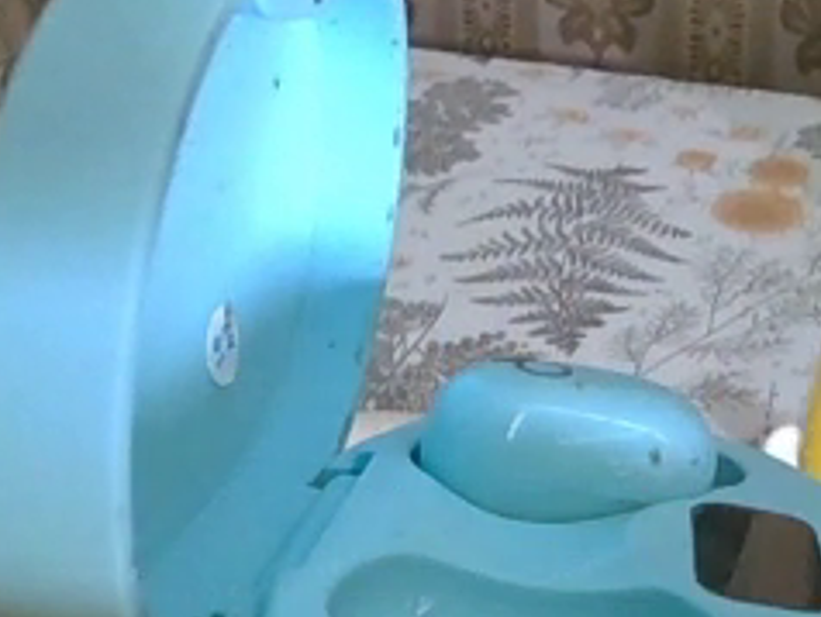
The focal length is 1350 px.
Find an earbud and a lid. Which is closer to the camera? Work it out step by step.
Earbud: at (532, 439), depth ≈ 8.8 cm
Lid: at (219, 15), depth ≈ 6.0 cm
Comparison: 6.0 < 8.8
Closer: lid
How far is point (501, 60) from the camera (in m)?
0.747
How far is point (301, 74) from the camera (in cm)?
8.8
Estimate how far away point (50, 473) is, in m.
0.057
